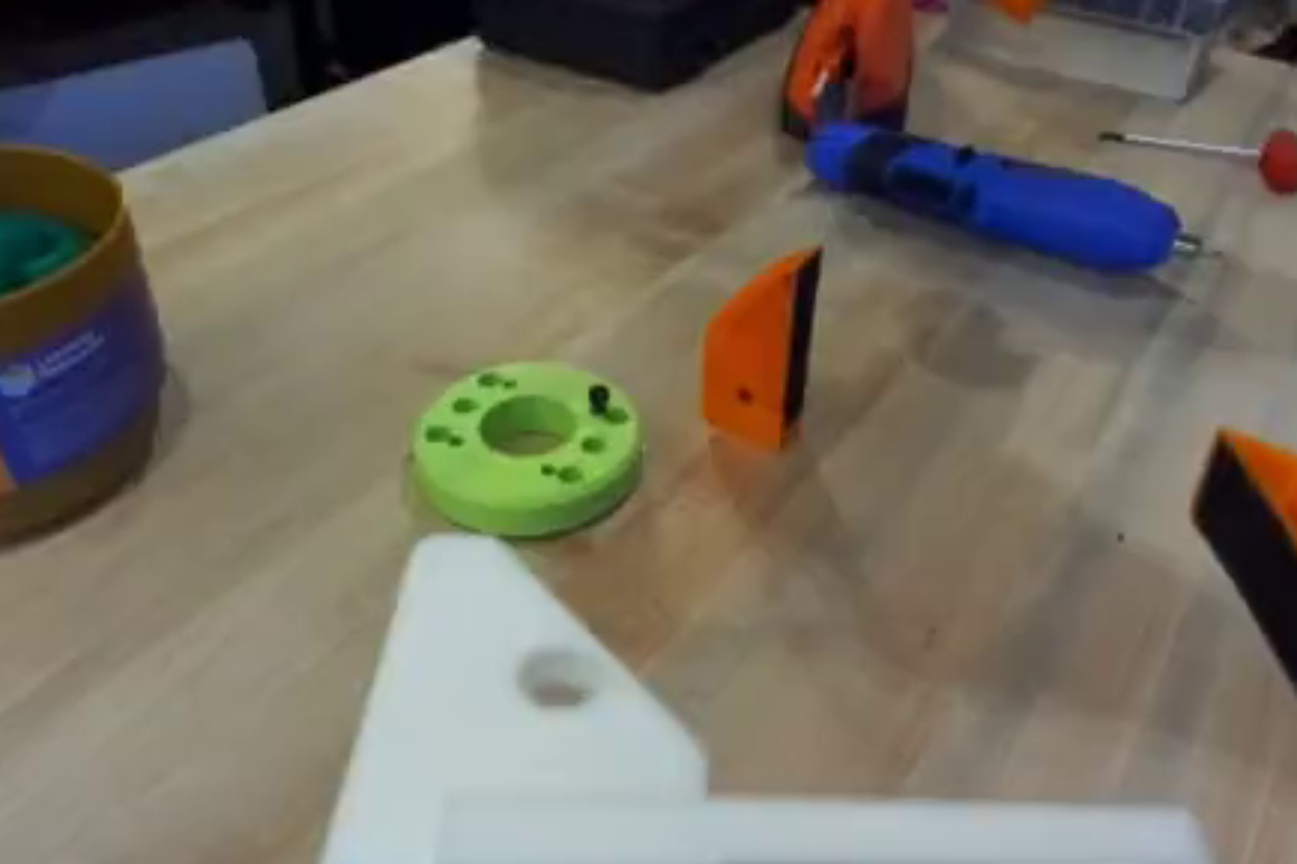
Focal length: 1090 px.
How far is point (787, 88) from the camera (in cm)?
69.1
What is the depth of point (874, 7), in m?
0.659
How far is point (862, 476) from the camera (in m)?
0.440
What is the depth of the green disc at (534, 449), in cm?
41.1
